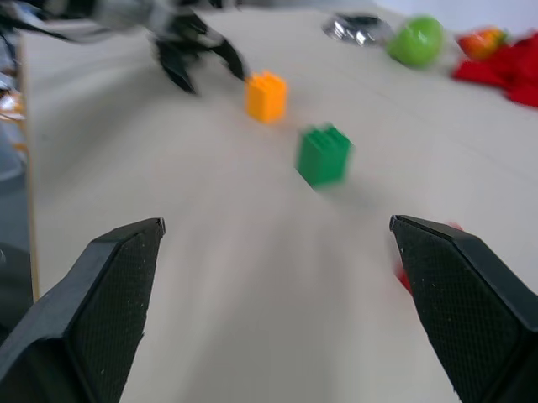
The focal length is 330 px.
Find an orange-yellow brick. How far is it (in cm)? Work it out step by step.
Pixel: (266, 88)
Opposite edges: (266, 71), (266, 122)
Size in the image = 122 - 71 = 51 px
Actual size ≈ 5.4 cm
Distance from the camera = focal length × actual size / size in the image = 330 × 5.4 / 51 = 34.9 cm
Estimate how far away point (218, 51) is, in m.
0.403
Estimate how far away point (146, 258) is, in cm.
8.9
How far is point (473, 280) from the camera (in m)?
0.066
